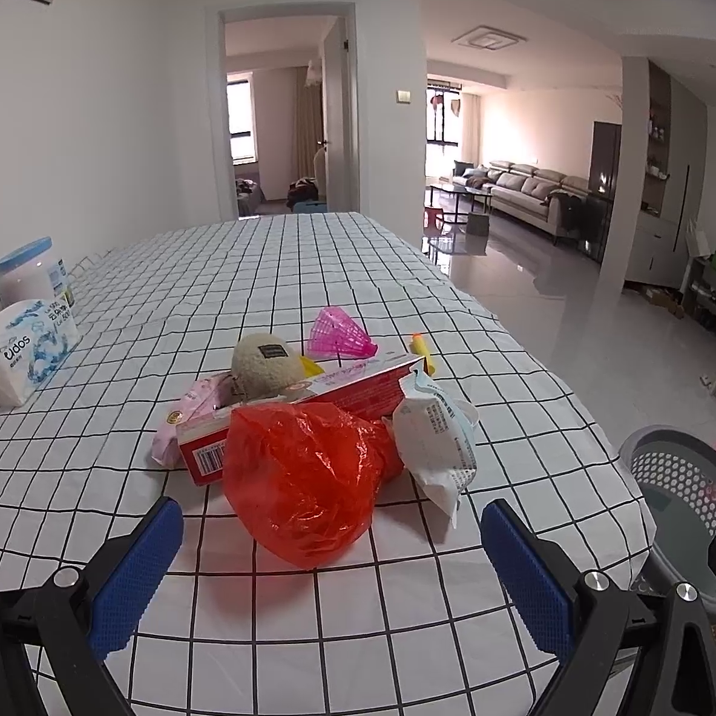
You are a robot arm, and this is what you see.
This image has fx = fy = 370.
**How far does the crumpled red plastic bag near (302,482) sit from the tissue pack near (27,349) in cm? Leave out the unit.**
44.0

**What's the 3D distance the red carton near (332,385) to the checked tablecloth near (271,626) in cm? Leave out the unit.**
18.3

**Which one is more distant from the lens: the checked tablecloth or the white-and-blue wrapper?**
white-and-blue wrapper

